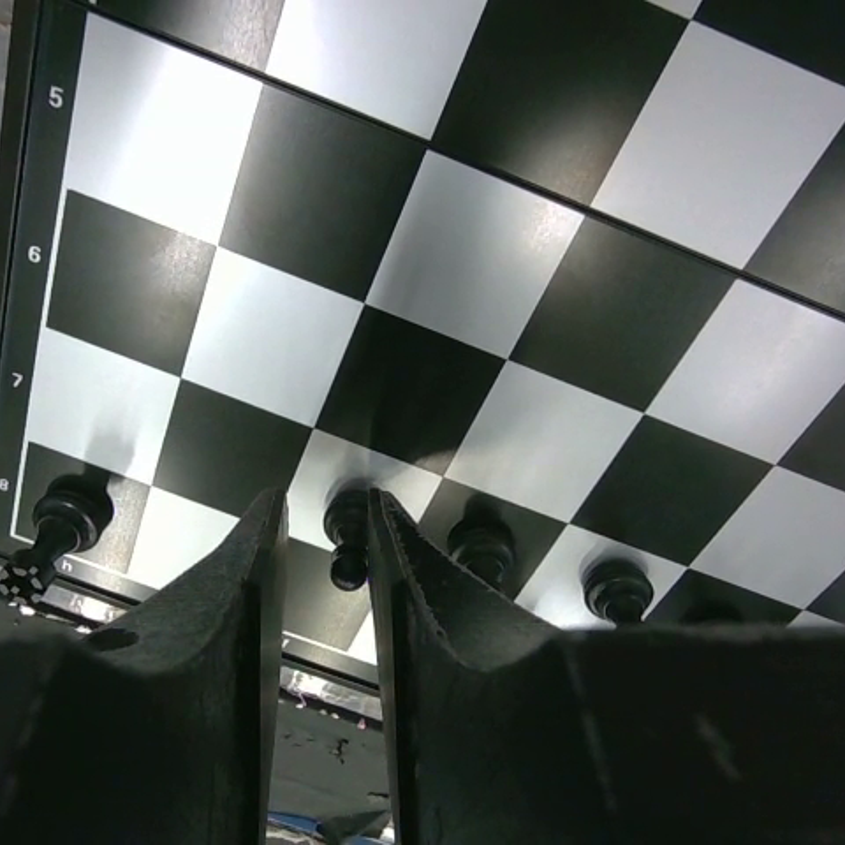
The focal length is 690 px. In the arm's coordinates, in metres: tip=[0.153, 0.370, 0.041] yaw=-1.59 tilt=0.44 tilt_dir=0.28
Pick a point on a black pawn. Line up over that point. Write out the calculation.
Black pawn: pixel (345, 534)
Going straight down, the gripper lands at: (331, 478)
Error right in the image ≈ 0.004 m
Error up in the image ≈ -0.012 m
Image right, in the arm's axes = (cos(yaw), sin(yaw)) = (cos(-1.59), sin(-1.59)) = (-0.019, -1.000)
Image up, in the arm's axes = (-sin(yaw), cos(yaw)) = (1.000, -0.019)
Move = error right · image right + error up · image up = 0.004 · (-0.019, -1.000) + (-0.012) · (1.000, -0.019) = (-0.012, -0.004) m
Goal = tip + move = (0.153, 0.370) + (-0.012, -0.004) = (0.141, 0.366) m
Distance to move = √((-0.012)² + (-0.004)²) = 0.013 m
Lined up before the move (within 0.02 m)? 0.013 < 0.02, so yes
